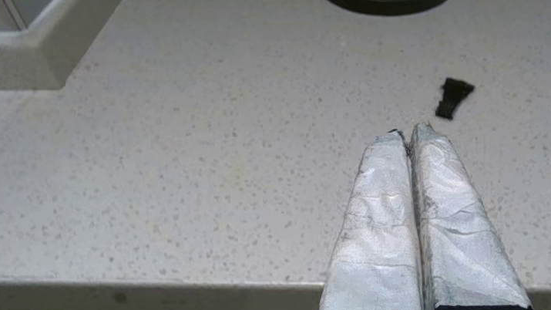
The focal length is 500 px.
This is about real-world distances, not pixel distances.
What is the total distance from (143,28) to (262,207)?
9.81 inches

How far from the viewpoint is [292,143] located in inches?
13.62

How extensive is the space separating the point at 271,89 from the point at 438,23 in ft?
0.554

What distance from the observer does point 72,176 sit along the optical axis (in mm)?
350

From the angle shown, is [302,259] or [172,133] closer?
[302,259]

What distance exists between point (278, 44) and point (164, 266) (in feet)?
0.738

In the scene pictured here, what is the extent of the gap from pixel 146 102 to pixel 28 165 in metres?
0.089

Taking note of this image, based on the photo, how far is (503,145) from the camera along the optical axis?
0.321 metres

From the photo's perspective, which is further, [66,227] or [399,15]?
[399,15]

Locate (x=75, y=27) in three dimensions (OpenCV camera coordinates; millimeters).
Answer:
(-159, -103, 445)

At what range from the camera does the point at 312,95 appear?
38.1cm

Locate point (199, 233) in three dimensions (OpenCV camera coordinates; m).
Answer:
(-0.042, 0.046, 0.303)

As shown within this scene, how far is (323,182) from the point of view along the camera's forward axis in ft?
1.045

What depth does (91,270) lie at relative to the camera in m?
0.294

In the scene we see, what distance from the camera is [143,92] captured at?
41.0 centimetres

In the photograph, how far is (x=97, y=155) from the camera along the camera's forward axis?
0.363 meters

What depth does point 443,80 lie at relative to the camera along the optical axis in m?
0.379

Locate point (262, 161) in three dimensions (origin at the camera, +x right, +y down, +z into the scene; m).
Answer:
(-0.007, 0.004, 0.338)

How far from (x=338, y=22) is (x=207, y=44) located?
0.380 ft

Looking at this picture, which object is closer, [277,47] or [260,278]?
[260,278]

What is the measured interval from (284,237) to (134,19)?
11.58 inches
